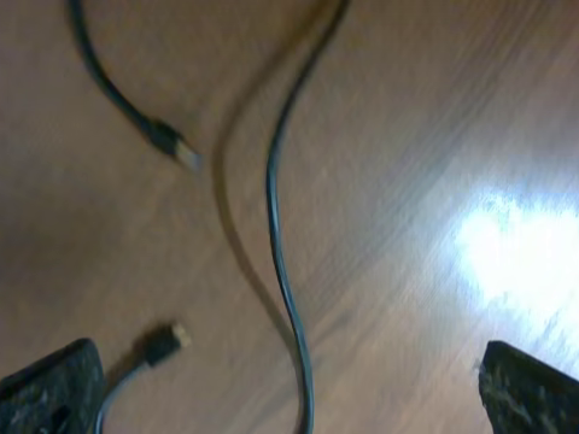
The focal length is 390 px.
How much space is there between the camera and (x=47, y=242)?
225mm

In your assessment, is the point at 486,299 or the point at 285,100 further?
the point at 486,299

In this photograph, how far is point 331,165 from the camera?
0.778 ft

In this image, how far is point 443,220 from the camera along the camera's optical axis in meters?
0.246

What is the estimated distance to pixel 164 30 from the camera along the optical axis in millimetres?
223

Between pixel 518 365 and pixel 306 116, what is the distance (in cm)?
18.2

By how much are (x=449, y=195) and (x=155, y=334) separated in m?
0.200

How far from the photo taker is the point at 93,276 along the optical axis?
0.229 metres

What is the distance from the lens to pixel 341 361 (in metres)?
0.247

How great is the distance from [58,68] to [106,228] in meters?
0.094

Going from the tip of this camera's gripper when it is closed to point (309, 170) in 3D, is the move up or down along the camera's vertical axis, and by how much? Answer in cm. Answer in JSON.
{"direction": "up", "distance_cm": 6.2}

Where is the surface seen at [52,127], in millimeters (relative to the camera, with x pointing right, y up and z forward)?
(-134, 51, 221)

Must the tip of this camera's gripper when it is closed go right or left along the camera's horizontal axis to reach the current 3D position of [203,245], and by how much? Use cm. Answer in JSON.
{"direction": "left", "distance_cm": 5.2}

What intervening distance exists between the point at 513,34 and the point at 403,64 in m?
0.074

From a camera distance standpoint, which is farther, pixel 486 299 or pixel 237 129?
pixel 486 299

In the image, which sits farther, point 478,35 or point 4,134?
point 478,35

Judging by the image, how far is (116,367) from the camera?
0.234 meters

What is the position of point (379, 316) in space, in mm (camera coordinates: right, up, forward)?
(57, -63, 247)

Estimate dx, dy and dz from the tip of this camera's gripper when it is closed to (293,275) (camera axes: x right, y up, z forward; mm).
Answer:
(2, -1, 145)

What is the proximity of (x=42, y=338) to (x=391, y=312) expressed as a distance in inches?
8.28

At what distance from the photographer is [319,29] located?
23.1 cm

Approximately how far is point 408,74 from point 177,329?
0.684 feet

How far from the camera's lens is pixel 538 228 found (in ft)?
0.829

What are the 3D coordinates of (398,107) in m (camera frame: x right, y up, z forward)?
(0.067, 0.067, 0.238)

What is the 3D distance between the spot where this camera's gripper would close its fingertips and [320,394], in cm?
17.2
